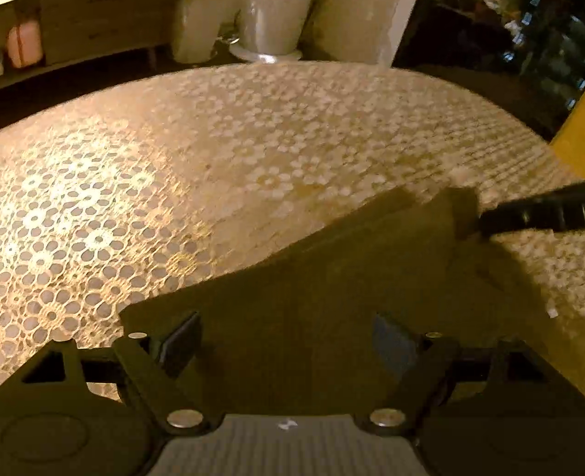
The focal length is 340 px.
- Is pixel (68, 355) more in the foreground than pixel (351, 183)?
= Yes.
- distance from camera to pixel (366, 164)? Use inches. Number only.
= 13.7
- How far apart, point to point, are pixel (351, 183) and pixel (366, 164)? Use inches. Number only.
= 1.6
